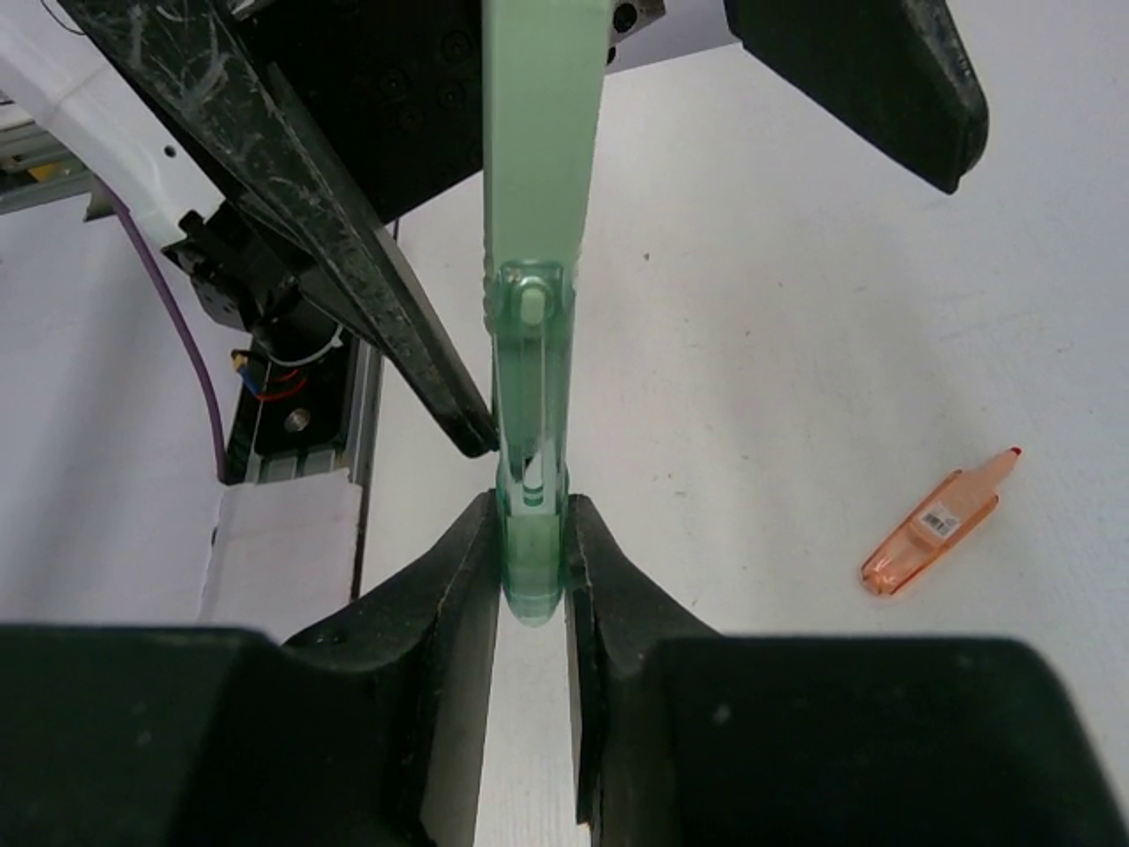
The orange pen @ x=965, y=498 has a width of one inch.
